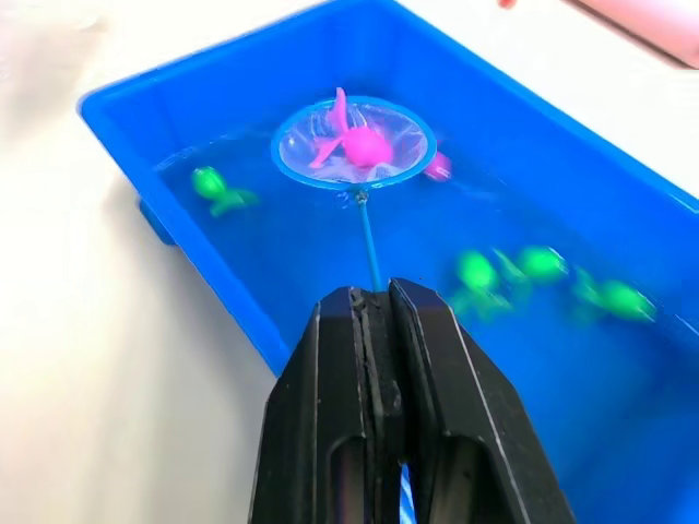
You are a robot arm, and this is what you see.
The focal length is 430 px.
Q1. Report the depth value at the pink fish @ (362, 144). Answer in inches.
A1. 8.1 inches.

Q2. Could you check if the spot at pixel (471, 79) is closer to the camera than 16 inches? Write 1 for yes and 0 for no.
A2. 1

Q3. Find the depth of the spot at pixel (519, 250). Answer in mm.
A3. 244 millimetres.

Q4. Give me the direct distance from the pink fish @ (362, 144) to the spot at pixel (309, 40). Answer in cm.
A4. 10.3 centimetres.

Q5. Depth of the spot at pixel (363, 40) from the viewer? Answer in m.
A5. 0.282 metres.

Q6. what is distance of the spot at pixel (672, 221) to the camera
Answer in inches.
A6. 8.1 inches.

